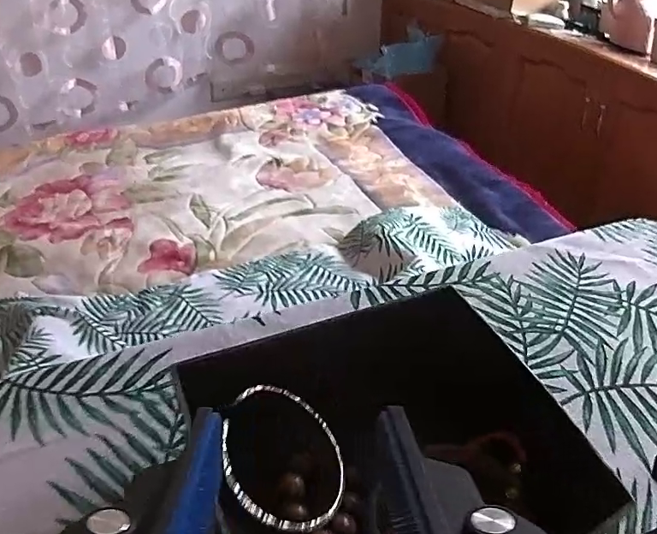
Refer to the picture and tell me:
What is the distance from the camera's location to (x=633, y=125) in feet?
3.979

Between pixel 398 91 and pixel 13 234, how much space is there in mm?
1076

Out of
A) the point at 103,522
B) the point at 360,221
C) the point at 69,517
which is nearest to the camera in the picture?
the point at 103,522

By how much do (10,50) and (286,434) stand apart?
6.212ft

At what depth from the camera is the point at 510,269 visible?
0.341 meters

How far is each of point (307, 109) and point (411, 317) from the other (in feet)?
3.927

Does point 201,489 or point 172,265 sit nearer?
point 201,489

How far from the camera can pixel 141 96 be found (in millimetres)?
1846

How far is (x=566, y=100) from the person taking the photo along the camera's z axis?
1.396 metres

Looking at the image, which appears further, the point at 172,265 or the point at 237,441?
the point at 172,265

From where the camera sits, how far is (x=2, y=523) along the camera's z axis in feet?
0.592

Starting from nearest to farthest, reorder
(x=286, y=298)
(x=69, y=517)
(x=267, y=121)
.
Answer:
(x=69, y=517)
(x=286, y=298)
(x=267, y=121)

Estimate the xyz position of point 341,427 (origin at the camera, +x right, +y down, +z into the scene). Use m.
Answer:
(0.006, 0.070, 0.224)

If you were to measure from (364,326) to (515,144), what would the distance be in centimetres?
160.4

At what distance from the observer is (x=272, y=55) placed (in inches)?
77.14

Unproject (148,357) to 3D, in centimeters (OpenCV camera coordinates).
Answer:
(-9.6, 4.8, 26.8)

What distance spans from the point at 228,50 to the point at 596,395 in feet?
6.381

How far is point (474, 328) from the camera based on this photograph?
0.722ft

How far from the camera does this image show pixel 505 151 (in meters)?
1.690

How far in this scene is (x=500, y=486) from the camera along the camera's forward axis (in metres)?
0.196

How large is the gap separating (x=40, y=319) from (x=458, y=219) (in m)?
0.697

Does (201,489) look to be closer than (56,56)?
Yes

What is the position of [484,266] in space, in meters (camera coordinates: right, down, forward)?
(0.104, -0.001, 0.341)
